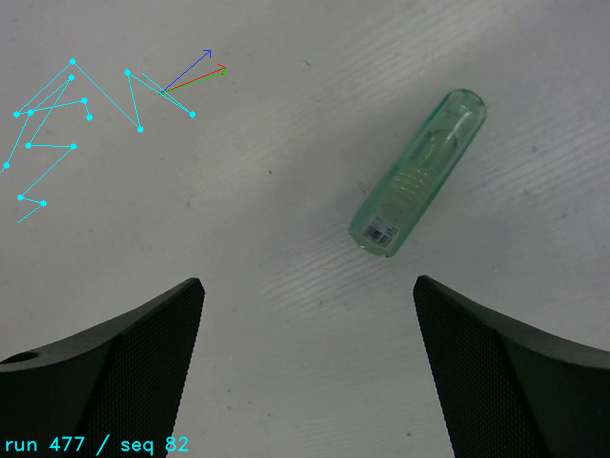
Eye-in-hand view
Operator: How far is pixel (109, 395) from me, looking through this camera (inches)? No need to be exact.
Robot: Roughly 3 inches
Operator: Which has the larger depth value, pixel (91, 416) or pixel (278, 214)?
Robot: Pixel (278, 214)
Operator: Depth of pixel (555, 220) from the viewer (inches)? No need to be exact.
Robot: Roughly 7 inches
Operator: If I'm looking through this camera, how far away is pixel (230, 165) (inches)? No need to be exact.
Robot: Roughly 8 inches
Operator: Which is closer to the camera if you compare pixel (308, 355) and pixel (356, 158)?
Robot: Pixel (356, 158)
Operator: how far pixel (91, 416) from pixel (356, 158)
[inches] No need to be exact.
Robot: Roughly 6 inches
